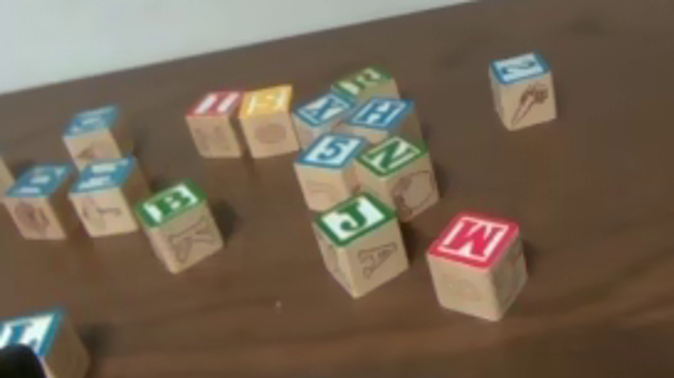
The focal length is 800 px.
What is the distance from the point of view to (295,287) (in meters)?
0.387

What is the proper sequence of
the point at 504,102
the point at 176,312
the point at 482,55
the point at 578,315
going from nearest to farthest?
the point at 578,315 < the point at 176,312 < the point at 504,102 < the point at 482,55

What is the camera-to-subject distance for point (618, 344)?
0.307 meters

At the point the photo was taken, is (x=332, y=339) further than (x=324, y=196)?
No

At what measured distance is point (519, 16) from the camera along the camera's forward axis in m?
0.564

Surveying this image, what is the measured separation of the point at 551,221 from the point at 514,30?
215 mm

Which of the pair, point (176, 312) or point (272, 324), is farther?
point (176, 312)

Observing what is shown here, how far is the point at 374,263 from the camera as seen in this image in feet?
1.192

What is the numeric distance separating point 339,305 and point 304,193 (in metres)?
0.078

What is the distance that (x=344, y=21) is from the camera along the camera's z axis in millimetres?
626

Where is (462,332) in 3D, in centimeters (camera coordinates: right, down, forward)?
(5.3, 5.9, 33.4)

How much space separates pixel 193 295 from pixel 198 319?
0.77 inches

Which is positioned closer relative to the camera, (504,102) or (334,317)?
(334,317)

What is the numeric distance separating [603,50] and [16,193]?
1.173 feet

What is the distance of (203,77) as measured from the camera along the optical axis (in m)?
0.609

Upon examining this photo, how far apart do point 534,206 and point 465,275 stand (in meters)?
0.079

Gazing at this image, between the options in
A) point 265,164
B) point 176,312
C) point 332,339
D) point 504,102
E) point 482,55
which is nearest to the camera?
point 332,339

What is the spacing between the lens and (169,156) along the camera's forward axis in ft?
1.709

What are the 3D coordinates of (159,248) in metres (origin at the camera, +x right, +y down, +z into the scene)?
(-0.085, 0.028, 0.413)

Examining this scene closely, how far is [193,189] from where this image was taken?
1.387 feet

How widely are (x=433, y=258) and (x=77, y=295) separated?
19.6 centimetres

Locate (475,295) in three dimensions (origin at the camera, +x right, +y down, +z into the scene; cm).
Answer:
(5.8, 4.4, 33.2)

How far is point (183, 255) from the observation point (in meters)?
0.416
